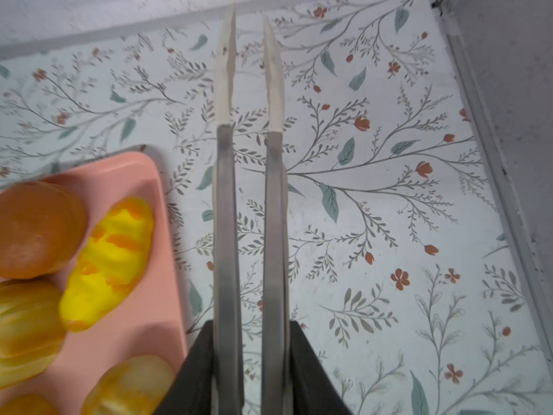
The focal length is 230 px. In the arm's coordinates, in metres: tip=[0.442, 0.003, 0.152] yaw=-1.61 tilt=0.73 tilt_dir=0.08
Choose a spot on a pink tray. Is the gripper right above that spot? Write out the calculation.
Pink tray: at (142, 175)
Where the gripper would land: (250, 334)
Gap right in the picture ≈ -0.133 m
Gap up in the picture ≈ 0.118 m
Picture right, in the arm's axes = (cos(yaw), sin(yaw)) = (cos(-1.61), sin(-1.61)) = (-0.039, -0.999)
Picture up, in the arm's axes = (-sin(yaw), cos(yaw)) = (0.999, -0.039)
Move = gap right × picture right + gap up × picture up = -0.133 × (-0.039, -0.999) + 0.118 × (0.999, -0.039) = (0.123, 0.128) m
Target = tip + move = (0.442, 0.003) + (0.123, 0.128) = (0.565, 0.131) m
Distance to move = √(0.123² + 0.128²) = 0.178 m
Lined up (within 0.02 m)? 0.178 ≥ 0.02, so no
